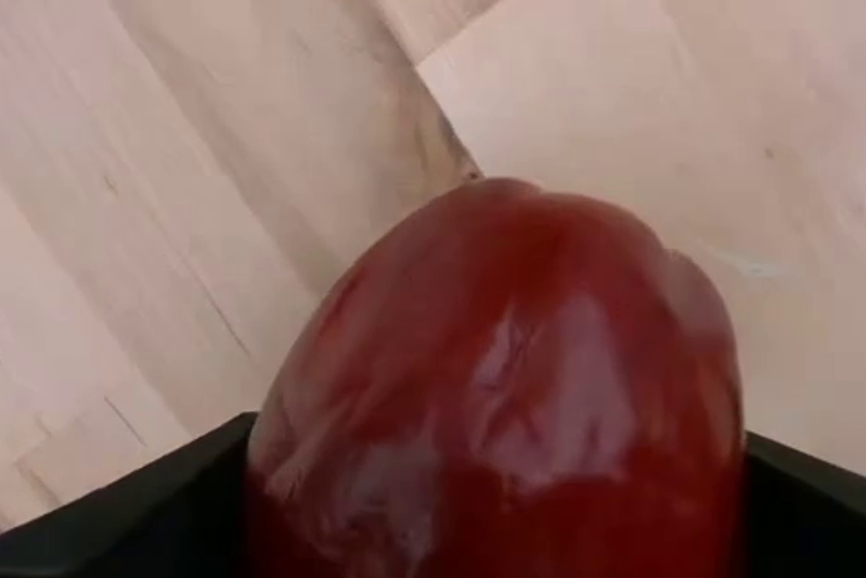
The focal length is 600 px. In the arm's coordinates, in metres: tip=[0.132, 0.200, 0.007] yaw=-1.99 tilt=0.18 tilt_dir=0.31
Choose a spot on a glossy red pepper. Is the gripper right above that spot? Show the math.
Glossy red pepper: at (505, 421)
Going straight down, the gripper lands at: (482, 434)
Gap right in the picture ≈ 0.003 m
Gap up in the picture ≈ 0.019 m
Picture right, in the arm's axes = (cos(yaw), sin(yaw)) = (cos(-1.99), sin(-1.99)) = (-0.407, -0.913)
Picture up, in the arm's axes = (-sin(yaw), cos(yaw)) = (0.913, -0.407)
Move = gap right × picture right + gap up × picture up = 0.003 × (-0.407, -0.913) + 0.019 × (0.913, -0.407) = (0.016, -0.010) m
Goal = tip + move = (0.132, 0.200) + (0.016, -0.010) = (0.148, 0.190) m
Length of the move = √(0.016² + (-0.010)²) = 0.019 m
Lined up (within 0.02 m)? 0.019 < 0.02, so yes
